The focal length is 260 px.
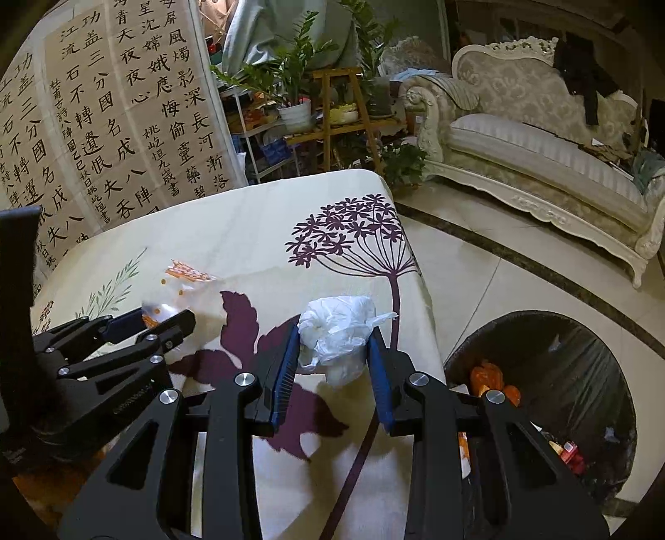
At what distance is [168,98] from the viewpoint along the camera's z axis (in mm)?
631

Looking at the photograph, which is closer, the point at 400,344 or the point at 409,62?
the point at 400,344

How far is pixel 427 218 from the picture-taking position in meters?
1.26

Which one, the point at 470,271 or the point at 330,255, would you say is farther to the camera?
the point at 470,271

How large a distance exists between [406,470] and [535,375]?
0.24 metres

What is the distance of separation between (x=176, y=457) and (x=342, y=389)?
10.4 cm

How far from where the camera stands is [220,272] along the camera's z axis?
0.23m

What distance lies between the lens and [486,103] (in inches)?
50.90

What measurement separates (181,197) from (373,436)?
1.04 m

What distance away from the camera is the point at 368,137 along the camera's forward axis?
3.634 ft

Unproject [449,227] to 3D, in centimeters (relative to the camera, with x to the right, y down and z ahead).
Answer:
(58.4, -20.4, 119.1)

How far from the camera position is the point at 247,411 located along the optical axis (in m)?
0.06

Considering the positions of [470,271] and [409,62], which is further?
[409,62]

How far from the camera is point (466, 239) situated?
1118 mm

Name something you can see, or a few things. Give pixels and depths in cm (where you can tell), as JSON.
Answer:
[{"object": "black liner", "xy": [552, 398]}, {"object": "calligraphy screen", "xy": [104, 124]}, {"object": "crumpled white tissue wad", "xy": [339, 332], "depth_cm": 10.7}, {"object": "cream sofa", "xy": [540, 137]}]

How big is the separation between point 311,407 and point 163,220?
14.51 inches

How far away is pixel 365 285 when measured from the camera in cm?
18.7

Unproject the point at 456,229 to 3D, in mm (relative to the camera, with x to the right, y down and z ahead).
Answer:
(615, -194, 1172)
